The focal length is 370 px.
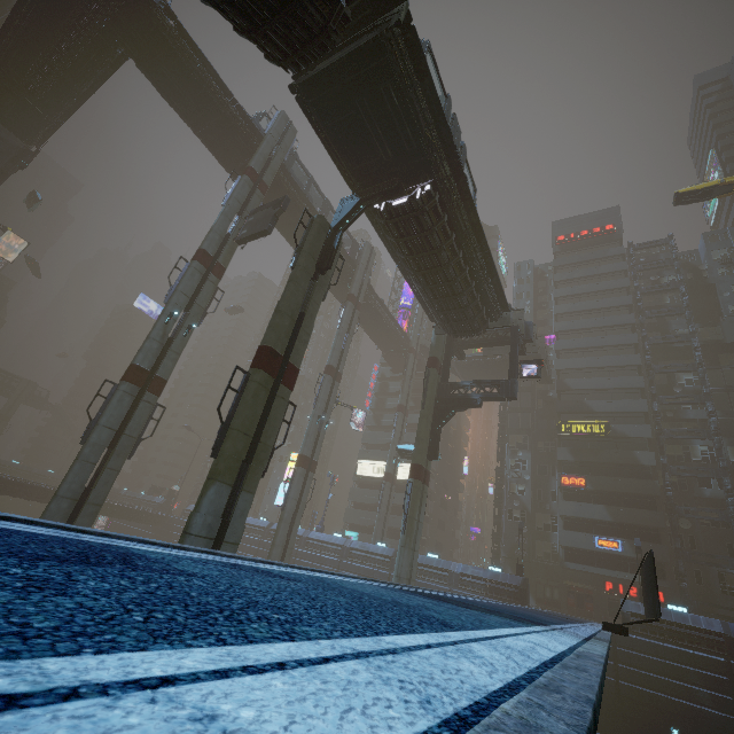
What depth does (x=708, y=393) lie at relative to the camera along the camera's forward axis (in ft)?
129

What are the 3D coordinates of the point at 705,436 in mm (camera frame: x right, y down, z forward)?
(34715, 7108, 37594)

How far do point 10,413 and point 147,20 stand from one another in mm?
83161

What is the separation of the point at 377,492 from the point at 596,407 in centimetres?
3055

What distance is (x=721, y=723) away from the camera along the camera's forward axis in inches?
864

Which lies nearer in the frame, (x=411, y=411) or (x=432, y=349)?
(x=432, y=349)

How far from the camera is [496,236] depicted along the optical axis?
73.8 meters

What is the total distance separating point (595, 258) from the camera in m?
53.0

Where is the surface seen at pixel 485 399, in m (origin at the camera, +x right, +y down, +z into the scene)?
(8.96, 2.47, 27.70)

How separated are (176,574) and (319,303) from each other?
16.1 meters

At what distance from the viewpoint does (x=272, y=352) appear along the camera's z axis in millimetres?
15078

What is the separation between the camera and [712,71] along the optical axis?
65562 mm

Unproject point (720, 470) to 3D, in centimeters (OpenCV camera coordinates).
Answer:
(3428, 1006, 3556)

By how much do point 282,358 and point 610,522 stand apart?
39110 mm

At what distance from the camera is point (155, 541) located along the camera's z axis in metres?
4.63

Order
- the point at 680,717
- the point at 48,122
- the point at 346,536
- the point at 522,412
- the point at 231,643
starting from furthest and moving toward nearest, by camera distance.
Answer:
the point at 346,536 → the point at 522,412 → the point at 48,122 → the point at 680,717 → the point at 231,643

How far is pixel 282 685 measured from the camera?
3.69 ft

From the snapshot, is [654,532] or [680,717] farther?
[654,532]

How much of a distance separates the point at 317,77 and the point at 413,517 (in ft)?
80.6

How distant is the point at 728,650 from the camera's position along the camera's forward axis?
2347 centimetres

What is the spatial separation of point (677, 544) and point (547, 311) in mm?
33114

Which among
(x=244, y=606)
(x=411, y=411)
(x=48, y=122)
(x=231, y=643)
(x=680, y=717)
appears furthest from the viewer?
(x=411, y=411)

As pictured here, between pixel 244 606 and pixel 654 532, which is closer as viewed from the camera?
pixel 244 606
